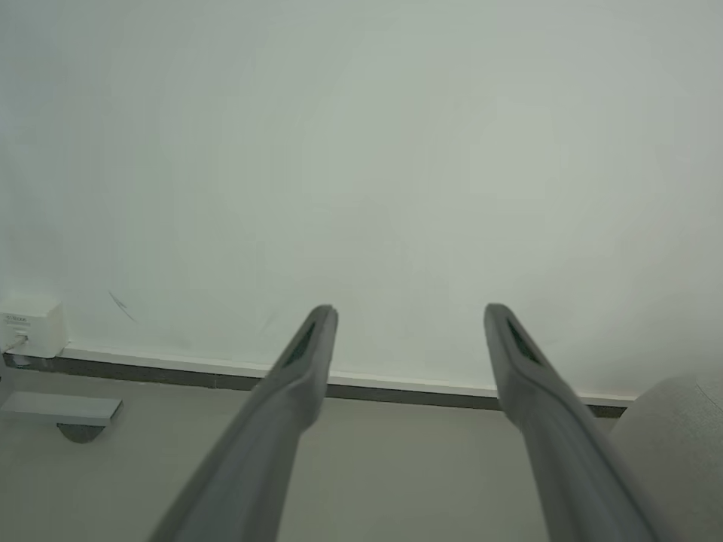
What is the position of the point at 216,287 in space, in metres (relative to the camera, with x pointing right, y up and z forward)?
(-0.251, -0.031, 0.667)

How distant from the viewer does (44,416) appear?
0.578m

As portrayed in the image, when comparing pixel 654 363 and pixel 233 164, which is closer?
pixel 233 164

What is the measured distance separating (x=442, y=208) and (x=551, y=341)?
38.6 cm

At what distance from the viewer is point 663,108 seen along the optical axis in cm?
53.0

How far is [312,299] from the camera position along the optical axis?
0.679 meters

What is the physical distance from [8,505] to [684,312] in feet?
4.043

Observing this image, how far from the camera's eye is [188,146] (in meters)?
0.568

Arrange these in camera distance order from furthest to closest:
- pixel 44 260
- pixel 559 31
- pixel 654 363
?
1. pixel 654 363
2. pixel 44 260
3. pixel 559 31

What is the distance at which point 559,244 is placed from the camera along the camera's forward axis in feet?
2.077

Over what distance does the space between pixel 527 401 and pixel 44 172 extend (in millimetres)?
739

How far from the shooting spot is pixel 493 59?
51.2 centimetres

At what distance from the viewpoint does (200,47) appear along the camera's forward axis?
51.3 centimetres

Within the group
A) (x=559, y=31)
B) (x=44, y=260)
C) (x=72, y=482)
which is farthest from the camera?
(x=44, y=260)

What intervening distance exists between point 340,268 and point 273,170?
0.627 feet

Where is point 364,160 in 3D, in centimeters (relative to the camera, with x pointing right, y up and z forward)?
(0.6, 17.0, 57.5)

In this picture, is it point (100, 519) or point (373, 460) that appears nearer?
point (100, 519)

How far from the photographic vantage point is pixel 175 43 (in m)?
0.512

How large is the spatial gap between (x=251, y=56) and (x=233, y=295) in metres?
0.378

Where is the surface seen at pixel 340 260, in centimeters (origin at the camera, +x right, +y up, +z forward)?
(-3.5, 1.8, 64.7)

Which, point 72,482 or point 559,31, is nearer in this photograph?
point 559,31

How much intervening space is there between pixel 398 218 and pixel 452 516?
0.514 meters

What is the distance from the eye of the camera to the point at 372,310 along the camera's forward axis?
2.270 feet
